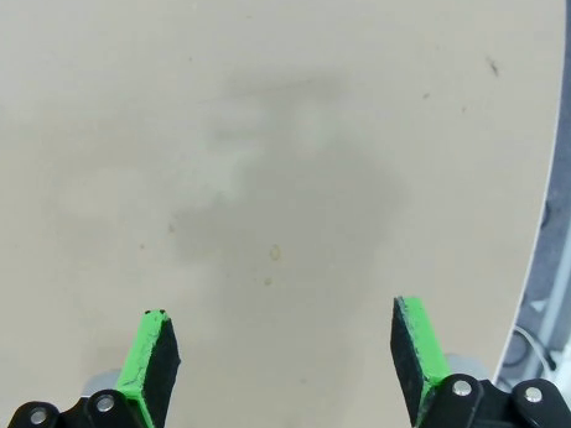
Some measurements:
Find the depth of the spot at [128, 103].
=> About 0.298 m
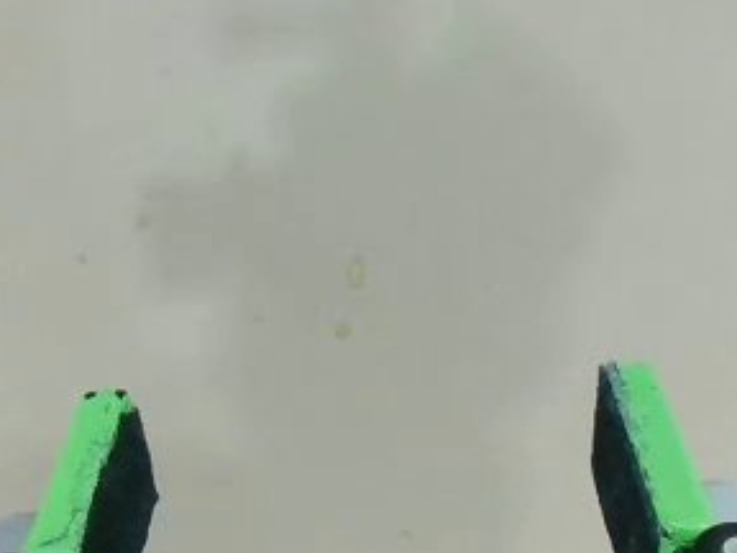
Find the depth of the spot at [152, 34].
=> About 0.300 m
